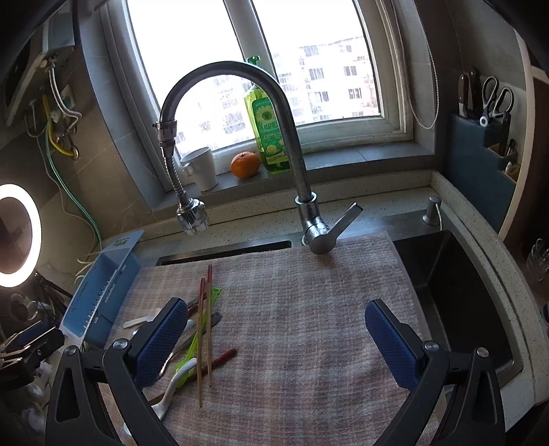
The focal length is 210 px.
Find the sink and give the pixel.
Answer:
(457, 291)

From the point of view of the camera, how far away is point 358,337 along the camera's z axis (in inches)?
8.57

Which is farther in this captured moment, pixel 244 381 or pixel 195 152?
pixel 195 152

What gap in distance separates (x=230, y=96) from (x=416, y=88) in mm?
501

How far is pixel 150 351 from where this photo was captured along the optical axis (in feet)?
0.222

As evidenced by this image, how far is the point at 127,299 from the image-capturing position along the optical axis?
366 millimetres

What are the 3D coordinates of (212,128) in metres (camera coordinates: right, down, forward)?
(-0.183, -0.315, 0.531)

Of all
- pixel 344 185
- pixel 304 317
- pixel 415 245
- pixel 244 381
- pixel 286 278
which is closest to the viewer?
pixel 244 381

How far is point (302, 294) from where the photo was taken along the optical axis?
28.6 cm

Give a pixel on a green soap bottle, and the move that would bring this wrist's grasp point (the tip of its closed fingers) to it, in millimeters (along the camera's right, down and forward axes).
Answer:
(269, 133), offset (-16, -267, 298)

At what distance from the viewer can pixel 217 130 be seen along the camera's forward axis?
0.536 meters

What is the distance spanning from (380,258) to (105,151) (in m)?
0.689

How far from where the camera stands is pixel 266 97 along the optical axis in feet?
1.227

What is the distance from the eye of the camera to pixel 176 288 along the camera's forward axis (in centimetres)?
36.3

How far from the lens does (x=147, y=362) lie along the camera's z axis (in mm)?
64

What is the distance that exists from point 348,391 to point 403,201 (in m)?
0.419

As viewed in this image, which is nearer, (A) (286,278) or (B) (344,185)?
(A) (286,278)

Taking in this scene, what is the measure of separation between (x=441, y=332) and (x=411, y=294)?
18.2 centimetres

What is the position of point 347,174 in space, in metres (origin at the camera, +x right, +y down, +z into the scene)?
(0.166, -0.150, 0.460)
